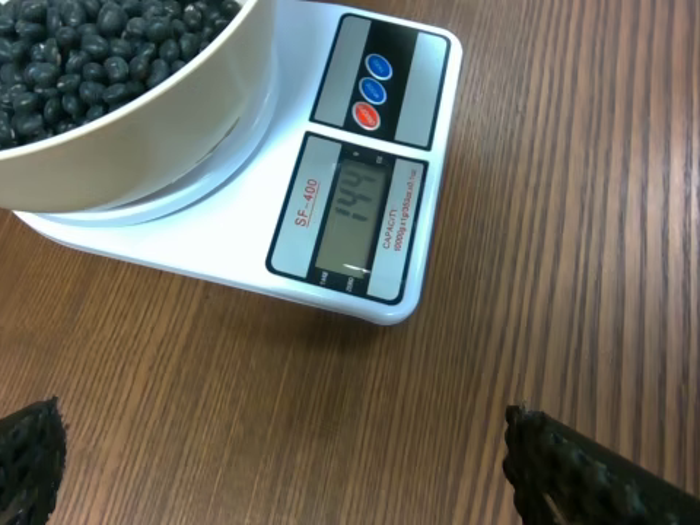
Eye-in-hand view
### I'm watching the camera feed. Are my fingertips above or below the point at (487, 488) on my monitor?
Above

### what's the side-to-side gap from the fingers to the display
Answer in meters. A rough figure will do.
Right: 0.02 meters

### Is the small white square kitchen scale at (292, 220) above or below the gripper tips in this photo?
Above

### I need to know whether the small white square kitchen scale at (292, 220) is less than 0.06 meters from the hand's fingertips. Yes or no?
No

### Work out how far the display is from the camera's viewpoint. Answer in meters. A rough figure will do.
~0.19 meters

